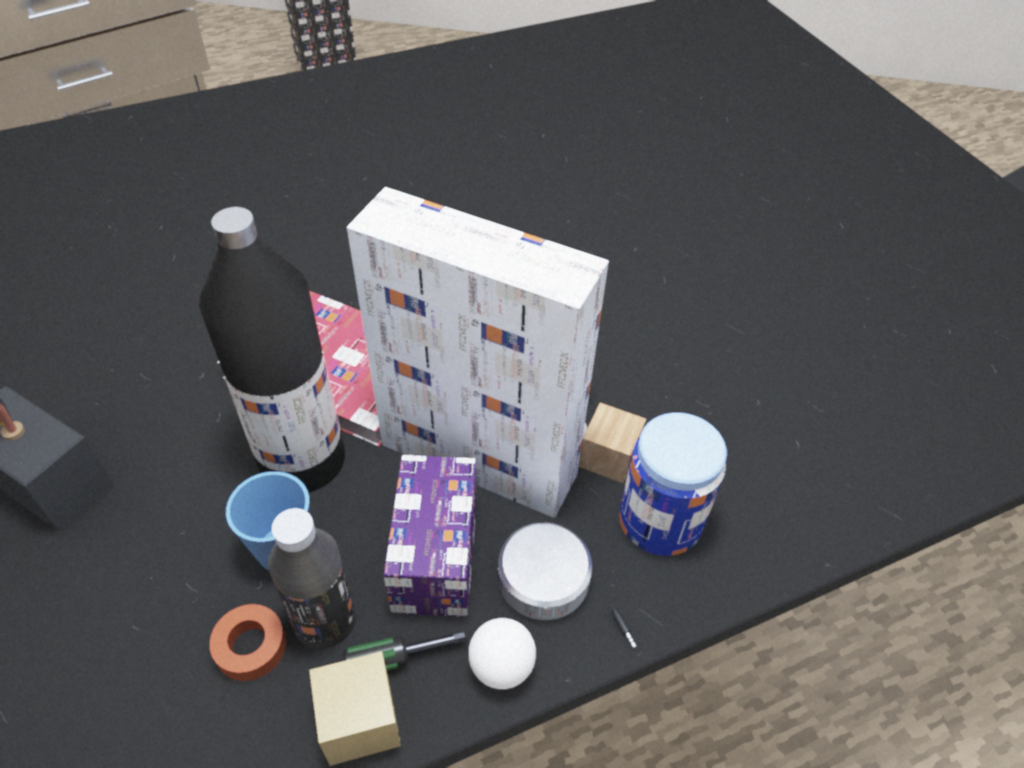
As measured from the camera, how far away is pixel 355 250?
0.672 meters

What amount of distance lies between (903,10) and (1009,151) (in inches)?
23.10

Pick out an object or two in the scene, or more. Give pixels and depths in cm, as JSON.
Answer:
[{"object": "box", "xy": [478, 343], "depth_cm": 68.5}]

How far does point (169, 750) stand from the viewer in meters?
0.680

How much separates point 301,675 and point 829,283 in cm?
76.9

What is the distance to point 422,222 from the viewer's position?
0.661m

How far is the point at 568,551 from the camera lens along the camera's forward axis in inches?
30.13

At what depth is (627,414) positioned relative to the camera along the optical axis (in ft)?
2.790

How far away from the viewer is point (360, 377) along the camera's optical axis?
0.904m

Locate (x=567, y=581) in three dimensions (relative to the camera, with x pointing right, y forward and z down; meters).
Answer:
(0.049, 0.746, 0.176)

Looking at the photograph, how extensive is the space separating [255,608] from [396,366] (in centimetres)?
24.7

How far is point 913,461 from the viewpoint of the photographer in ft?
2.893

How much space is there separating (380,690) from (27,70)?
1644 millimetres

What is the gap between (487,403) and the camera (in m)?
0.740

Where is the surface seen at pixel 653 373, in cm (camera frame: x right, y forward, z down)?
(16.1, 95.2, -1.2)

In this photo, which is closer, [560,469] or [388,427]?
[560,469]

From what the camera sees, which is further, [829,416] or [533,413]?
[829,416]

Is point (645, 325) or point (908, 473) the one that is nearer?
point (908, 473)
